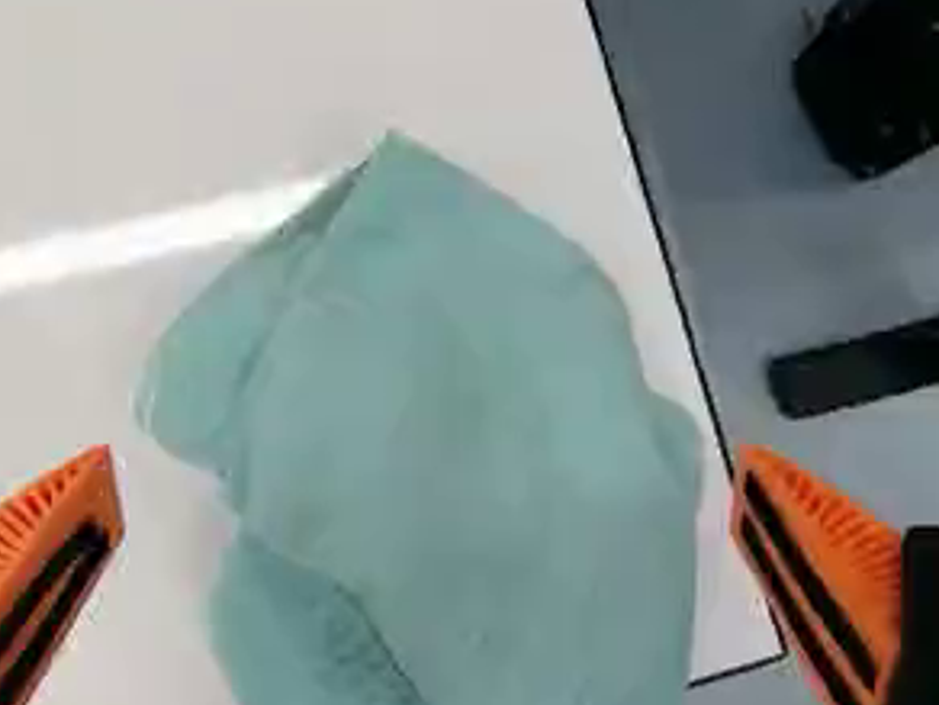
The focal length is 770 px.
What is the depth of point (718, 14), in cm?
110.9
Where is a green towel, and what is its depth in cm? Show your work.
Location: (419, 407)
Endpoints: (215, 647), (651, 392)
Span in the image = sqrt((651 - 215)^2 + (647 - 392)^2) = 505 px
Real span ≈ 16.4 cm
Distance from the camera = focal length * real span / span in the image = 770 * 16.4 / 505 = 25.0 cm
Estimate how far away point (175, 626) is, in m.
0.276
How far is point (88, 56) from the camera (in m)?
0.291
